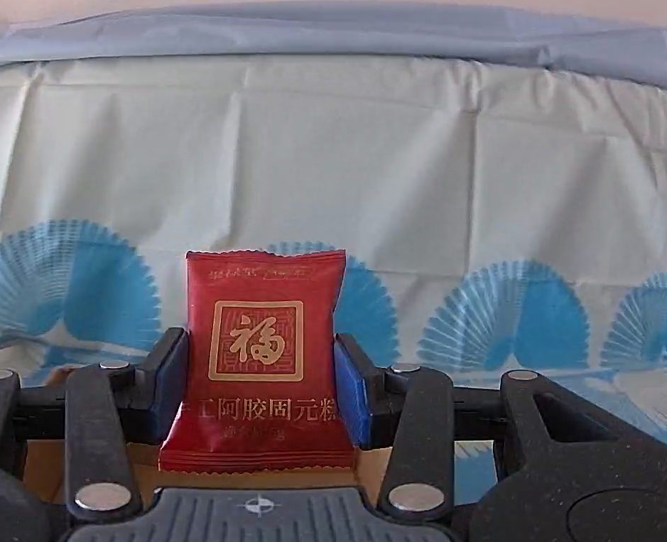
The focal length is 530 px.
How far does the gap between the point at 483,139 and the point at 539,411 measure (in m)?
0.664

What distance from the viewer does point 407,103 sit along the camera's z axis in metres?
0.678

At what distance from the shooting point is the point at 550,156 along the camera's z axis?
0.702 m

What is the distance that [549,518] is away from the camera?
56 mm

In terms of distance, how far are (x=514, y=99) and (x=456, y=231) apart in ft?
0.687

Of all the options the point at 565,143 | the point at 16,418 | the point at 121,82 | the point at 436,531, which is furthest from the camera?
the point at 565,143

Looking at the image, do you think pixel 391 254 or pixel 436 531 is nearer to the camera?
pixel 436 531

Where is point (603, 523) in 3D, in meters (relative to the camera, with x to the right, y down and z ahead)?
(0.034, 0.031, 0.053)

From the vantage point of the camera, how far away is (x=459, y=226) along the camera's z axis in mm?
695

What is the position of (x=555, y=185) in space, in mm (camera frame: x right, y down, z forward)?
(319, -113, 705)

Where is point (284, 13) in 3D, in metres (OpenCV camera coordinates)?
(-0.066, -0.382, 0.726)

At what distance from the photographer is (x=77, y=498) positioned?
0.056 meters

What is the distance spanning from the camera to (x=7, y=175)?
1.971 ft

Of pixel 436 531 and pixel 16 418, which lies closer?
pixel 436 531

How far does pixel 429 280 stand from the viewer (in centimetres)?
69.2

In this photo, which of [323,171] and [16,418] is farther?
[323,171]

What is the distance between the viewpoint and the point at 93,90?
0.629 metres

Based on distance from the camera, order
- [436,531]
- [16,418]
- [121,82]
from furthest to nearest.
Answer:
[121,82]
[16,418]
[436,531]

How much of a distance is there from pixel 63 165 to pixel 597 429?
68.6cm

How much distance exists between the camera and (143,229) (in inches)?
25.29

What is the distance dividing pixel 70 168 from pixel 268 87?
0.282 m

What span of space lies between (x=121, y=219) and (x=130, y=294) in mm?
97

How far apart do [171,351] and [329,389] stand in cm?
4.0
